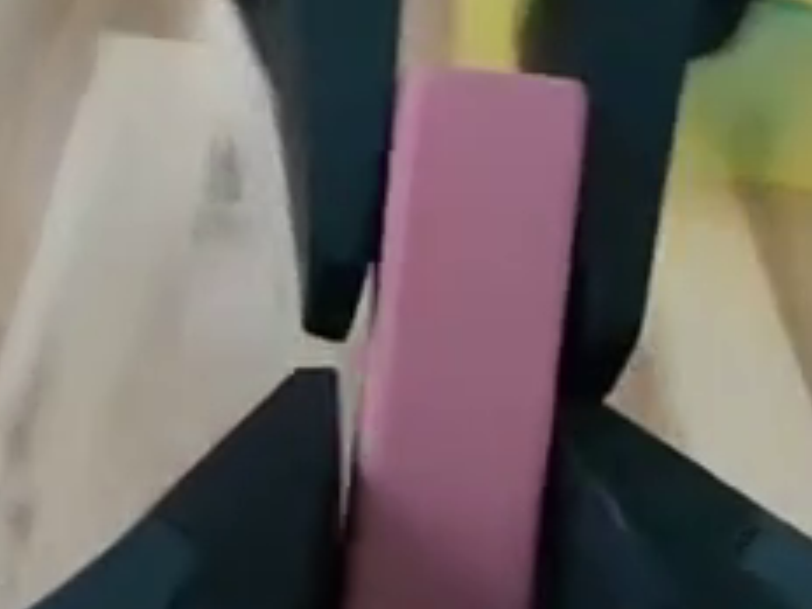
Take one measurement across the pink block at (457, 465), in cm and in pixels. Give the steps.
Physical size ≈ 1.4 cm
Edge pixels: (358, 453), (542, 476)
Size in pixels = sqrt((542 - 358)^2 + (476 - 453)^2) = 185 px
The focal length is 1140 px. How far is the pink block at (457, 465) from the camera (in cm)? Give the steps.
Depth = focal length * physical size / size in pixels = 1140 * 1.4 / 185 = 8.6 cm
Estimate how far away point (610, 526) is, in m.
0.078
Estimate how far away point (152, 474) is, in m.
0.273
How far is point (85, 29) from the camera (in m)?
0.413
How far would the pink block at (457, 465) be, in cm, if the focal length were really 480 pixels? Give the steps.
Depth = focal length * physical size / size in pixels = 480 * 1.4 / 185 = 3.6 cm
